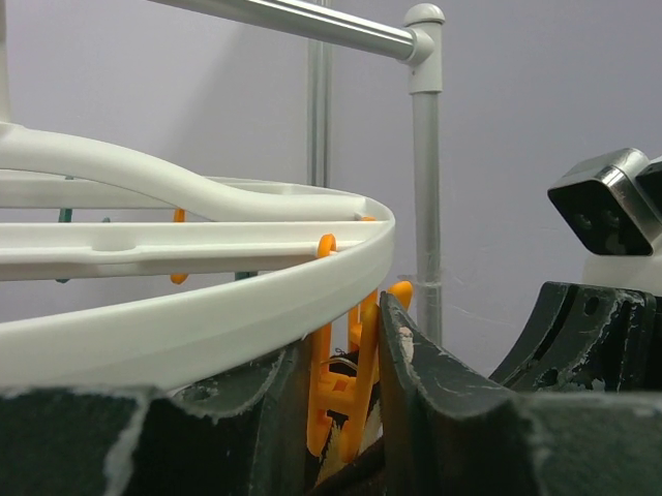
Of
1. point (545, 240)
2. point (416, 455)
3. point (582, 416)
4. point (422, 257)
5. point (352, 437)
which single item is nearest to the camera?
point (582, 416)

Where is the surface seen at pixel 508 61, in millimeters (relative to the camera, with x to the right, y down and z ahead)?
(241, -253, 594)

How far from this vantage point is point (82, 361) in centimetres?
6.9

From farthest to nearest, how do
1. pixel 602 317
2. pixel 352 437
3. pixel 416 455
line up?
1. pixel 602 317
2. pixel 352 437
3. pixel 416 455

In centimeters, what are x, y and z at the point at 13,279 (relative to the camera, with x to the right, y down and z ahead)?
(-9.1, 0.9, 13.1)

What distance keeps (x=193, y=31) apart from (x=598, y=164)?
0.558 m

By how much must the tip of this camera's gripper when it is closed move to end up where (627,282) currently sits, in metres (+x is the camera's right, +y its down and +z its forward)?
(0.124, -0.004, 0.038)

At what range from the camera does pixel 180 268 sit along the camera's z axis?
14.4 cm

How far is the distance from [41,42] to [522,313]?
2.170 feet

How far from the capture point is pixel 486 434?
0.132 ft

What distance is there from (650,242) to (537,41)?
0.496 meters

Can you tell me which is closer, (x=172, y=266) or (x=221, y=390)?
(x=221, y=390)

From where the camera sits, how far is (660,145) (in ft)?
1.646

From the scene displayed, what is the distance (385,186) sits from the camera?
0.731 m

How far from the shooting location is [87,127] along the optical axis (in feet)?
1.678

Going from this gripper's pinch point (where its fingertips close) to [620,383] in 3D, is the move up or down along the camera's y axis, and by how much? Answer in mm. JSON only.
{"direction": "down", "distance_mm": 31}

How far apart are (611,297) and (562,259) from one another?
466 mm

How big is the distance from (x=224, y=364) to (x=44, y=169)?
6.03 inches

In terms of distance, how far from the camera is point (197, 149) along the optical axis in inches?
24.29

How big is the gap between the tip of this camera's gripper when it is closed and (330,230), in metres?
0.027

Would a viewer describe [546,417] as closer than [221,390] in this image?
Yes

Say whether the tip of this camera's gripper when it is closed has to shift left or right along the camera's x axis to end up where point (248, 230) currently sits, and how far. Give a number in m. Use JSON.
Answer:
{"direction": "left", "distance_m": 0.032}

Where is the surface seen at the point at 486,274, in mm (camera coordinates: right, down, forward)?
(229, 39, 645)

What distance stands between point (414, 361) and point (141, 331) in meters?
0.051

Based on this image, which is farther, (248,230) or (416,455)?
(248,230)

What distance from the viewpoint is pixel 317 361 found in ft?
0.442

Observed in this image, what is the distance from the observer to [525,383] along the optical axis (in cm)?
17.4
